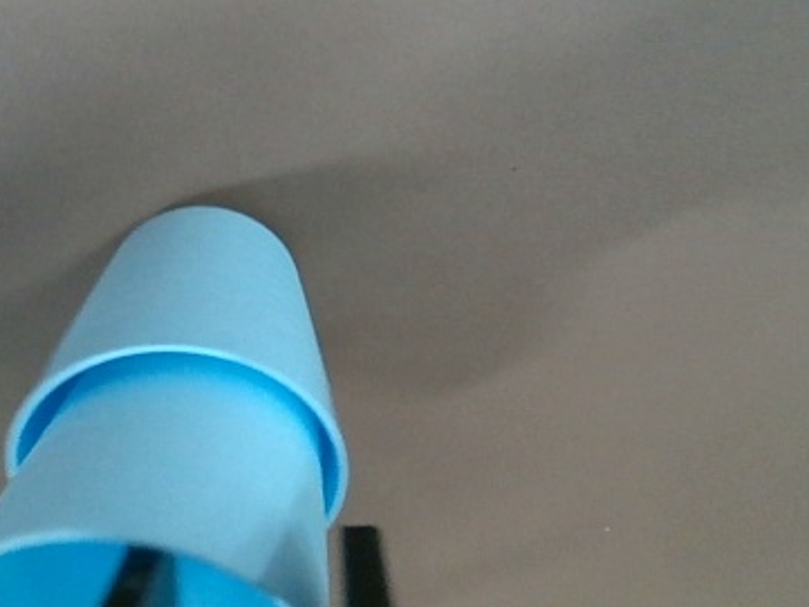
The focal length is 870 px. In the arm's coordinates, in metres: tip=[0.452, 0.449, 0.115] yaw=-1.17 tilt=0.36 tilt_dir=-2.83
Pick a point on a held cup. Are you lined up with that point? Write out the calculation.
Held cup: at (180, 549)
Spot straight below the gripper: (287, 275)
Gap right in the picture ≈ -0.010 m
Gap up in the picture ≈ 0.025 m (as if seen from straight overhead; perspective puts the point's pixel below the landing spot)
Picture right, in the arm's axes = (cos(yaw), sin(yaw)) = (cos(-1.17), sin(-1.17)) = (0.390, -0.921)
Picture up, in the arm's axes = (-sin(yaw), cos(yaw)) = (0.921, 0.390)
Move = gap right · picture right + gap up · picture up = -0.010 · (0.390, -0.921) + 0.025 · (0.921, 0.390) = (0.019, 0.019) m
Target = tip + move = (0.452, 0.449) + (0.019, 0.019) = (0.471, 0.468) m
Distance to move = √(0.019² + 0.019²) = 0.027 m
Lined up (within 0.02 m)? 0.027 ≥ 0.02, so no
